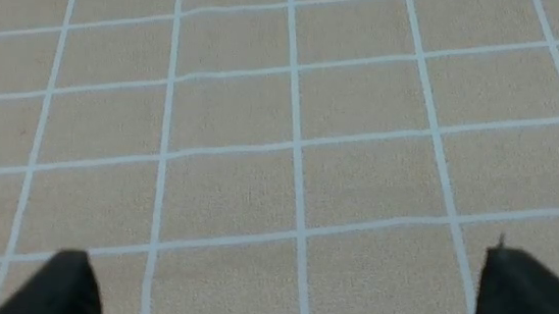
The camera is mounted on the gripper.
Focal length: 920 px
The z-distance from the camera to the surface at (21, 236) is 29.9 centimetres.
Measured in 3D, the distance from the surface at (21, 236) to the surface at (9, 166) is 3.3 centimetres.
Of the surface at (520, 77) and the surface at (554, 257), the one in front from the camera's view is the surface at (554, 257).
In the real scene, the surface at (520, 77) and the surface at (544, 168) are separated by 4.1 centimetres, point to point.
The distance from the camera to the surface at (224, 65) is 34.1 centimetres.
The 3D distance between the surface at (137, 144) and the surface at (224, 65) comes to 4.7 centimetres.
The camera is separated from the surface at (137, 144) by 31.9 centimetres.
